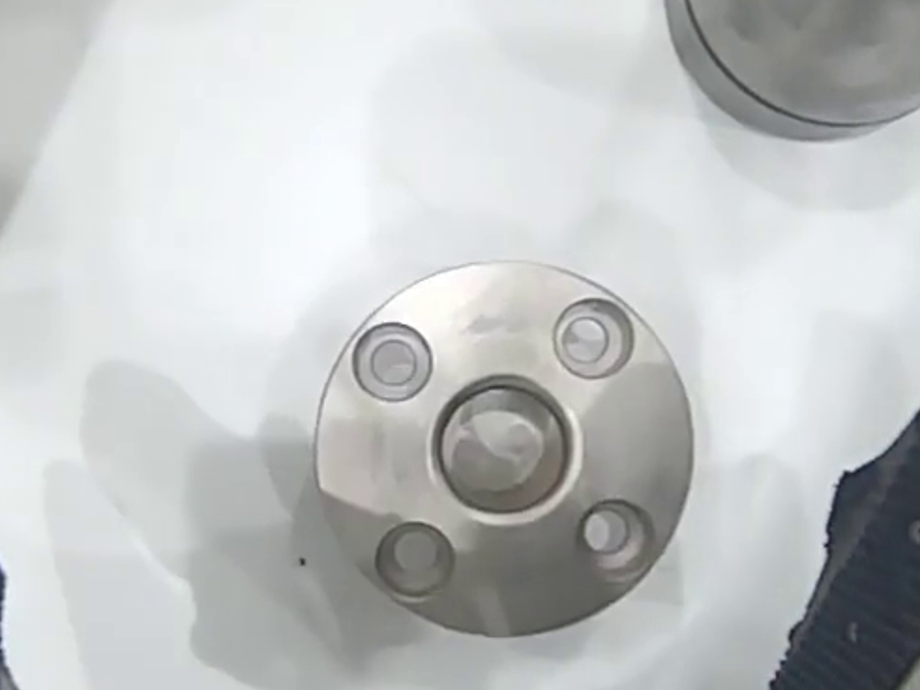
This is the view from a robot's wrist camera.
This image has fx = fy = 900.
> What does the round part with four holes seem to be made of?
It seems to be made of a shiny, silvery metal.
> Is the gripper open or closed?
The gripper looks open, with the dark pieces at the lower edges set wide apart.
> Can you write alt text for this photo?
A round metal flange lies on a white surface, with part of another round metal piece at the top right.
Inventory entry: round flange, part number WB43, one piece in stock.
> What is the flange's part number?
The flange's part number is WB43.
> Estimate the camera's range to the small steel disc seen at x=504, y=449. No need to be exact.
131mm
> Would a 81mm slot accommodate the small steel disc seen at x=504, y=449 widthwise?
Yes
